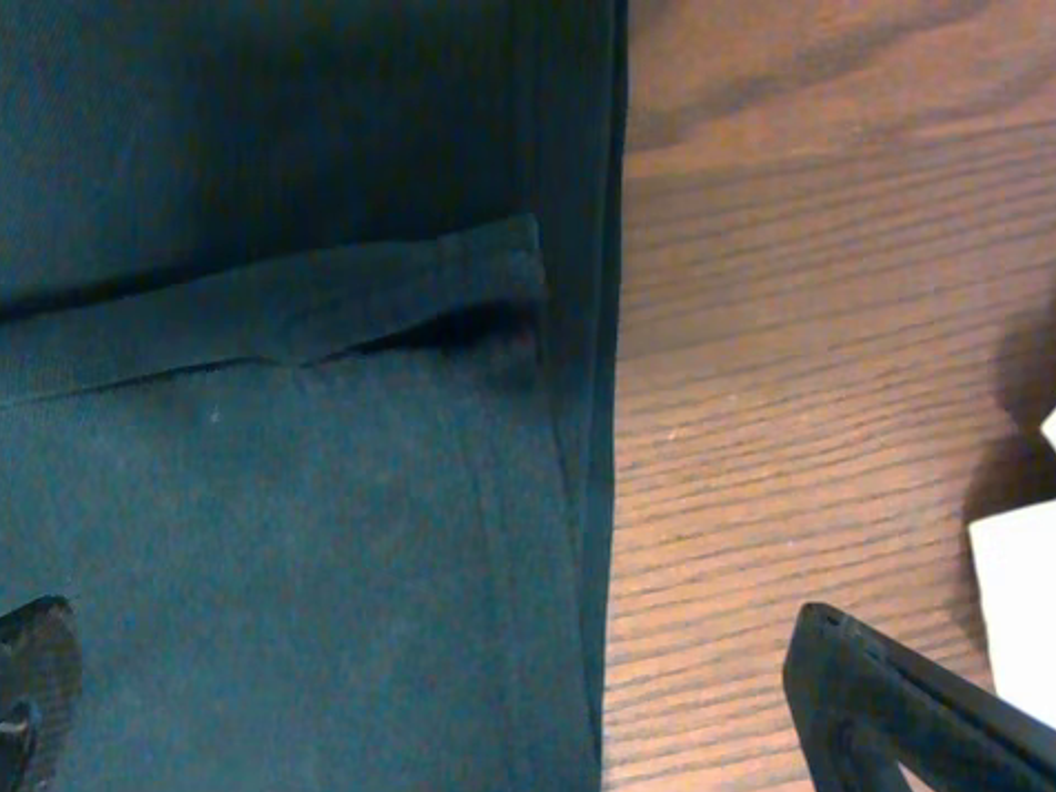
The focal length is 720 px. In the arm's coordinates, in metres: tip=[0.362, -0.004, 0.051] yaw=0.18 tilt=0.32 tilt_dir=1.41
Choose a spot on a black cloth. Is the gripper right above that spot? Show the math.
Black cloth: at (9, 163)
Going straight down, the gripper lands at: (400, 522)
Error right in the image ≈ -0.075 m
Error up in the image ≈ 0.074 m
Image right, in the arm's axes = (cos(yaw), sin(yaw)) = (cos(0.18), sin(0.18)) = (0.984, 0.179)
Image up, in the arm's axes = (-sin(yaw), cos(yaw)) = (-0.179, 0.984)
Move = error right × image right + error up × image up = -0.075 × (0.984, 0.179) + 0.074 × (-0.179, 0.984) = (-0.087, 0.059) m
New position = tip + move = (0.362, -0.004) + (-0.087, 0.059) = (0.275, 0.055) m
Distance to move = √((-0.087)² + 0.059²) = 0.105 m
Lined up (within 0.02 m)? 0.105 ≥ 0.02, so no
